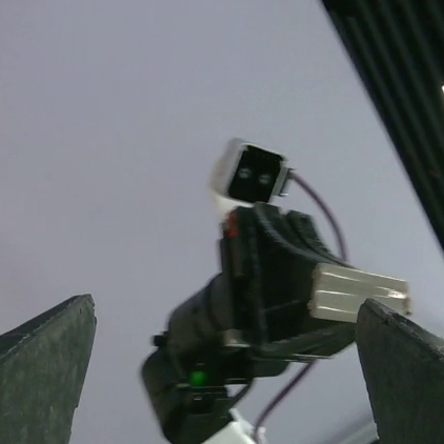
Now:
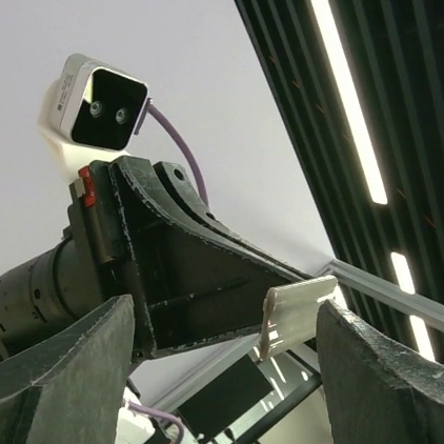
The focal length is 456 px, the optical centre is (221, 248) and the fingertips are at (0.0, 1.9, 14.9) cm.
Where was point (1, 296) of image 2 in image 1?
[175, 321]
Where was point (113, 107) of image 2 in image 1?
[258, 172]
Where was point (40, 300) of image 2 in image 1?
[198, 319]
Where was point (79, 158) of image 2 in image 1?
[230, 207]
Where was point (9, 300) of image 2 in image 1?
[179, 323]
